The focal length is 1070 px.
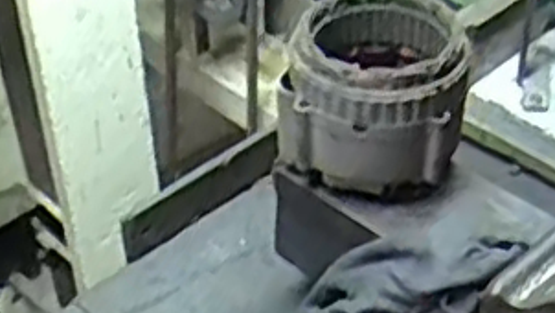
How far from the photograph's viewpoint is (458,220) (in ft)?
2.479

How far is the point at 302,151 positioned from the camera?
29.51 inches

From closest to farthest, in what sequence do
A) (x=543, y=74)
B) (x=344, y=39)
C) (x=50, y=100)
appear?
(x=344, y=39)
(x=50, y=100)
(x=543, y=74)

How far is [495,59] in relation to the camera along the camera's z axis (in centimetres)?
117.5

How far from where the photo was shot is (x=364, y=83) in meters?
0.693

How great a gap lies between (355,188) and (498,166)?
32.7 centimetres

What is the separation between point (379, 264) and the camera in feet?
2.420

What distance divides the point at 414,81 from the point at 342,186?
0.339 feet

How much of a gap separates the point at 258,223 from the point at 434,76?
306mm

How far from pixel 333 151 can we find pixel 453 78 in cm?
9.6

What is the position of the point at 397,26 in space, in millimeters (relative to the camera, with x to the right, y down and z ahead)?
(88, -94, 778)

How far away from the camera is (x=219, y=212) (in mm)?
974

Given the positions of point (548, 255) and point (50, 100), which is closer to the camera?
point (548, 255)

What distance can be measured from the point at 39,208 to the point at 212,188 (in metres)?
0.416

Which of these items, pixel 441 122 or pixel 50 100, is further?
pixel 50 100

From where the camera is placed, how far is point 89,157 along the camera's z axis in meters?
1.001

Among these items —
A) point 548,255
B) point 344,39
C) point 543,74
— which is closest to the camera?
point 548,255

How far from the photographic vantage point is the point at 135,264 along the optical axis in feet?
3.138

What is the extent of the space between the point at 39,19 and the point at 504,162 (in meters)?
0.461

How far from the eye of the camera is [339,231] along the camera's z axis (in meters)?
0.785

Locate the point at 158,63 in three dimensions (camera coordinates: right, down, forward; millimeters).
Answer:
(-143, -111, 1306)

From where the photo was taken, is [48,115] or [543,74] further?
[543,74]

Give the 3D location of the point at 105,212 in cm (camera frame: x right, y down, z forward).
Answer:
(-16.6, 5.5, 103.8)
